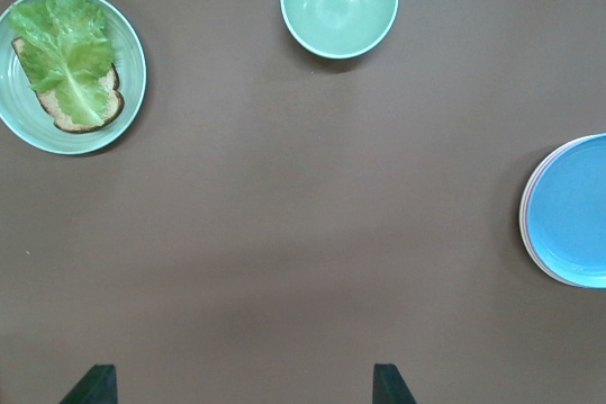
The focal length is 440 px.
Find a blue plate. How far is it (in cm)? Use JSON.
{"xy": [578, 204], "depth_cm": 56.4}
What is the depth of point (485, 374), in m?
0.60
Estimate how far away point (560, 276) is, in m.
0.56
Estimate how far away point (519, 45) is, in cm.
54.9
